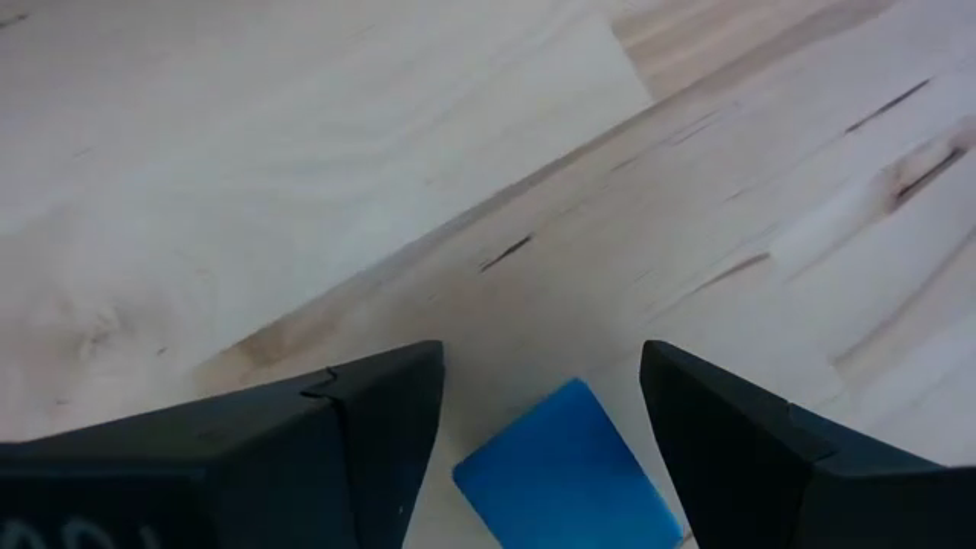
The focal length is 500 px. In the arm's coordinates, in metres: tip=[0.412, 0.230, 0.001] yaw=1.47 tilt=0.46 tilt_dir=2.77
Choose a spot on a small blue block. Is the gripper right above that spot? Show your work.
Small blue block: pixel (568, 467)
Going straight down, the gripper lands at: (536, 365)
Offset right in the picture ≈ 0.004 m
Offset up in the picture ≈ -0.020 m
Picture right, in the arm's axes = (cos(yaw), sin(yaw)) = (cos(1.47), sin(1.47)) = (0.101, 0.995)
Picture up, in the arm's axes = (-sin(yaw), cos(yaw)) = (-0.995, 0.101)
Move = offset right × picture right + offset up × picture up = 0.004 × (0.101, 0.995) + (-0.020) × (-0.995, 0.101) = (0.020, 0.002) m
Target = tip + move = (0.412, 0.230) + (0.020, 0.002) = (0.432, 0.232) m
Distance to move = √(0.020² + 0.002²) = 0.02010 m
Lined up (within 0.02 m)? 0.02010 ≥ 0.02, so no
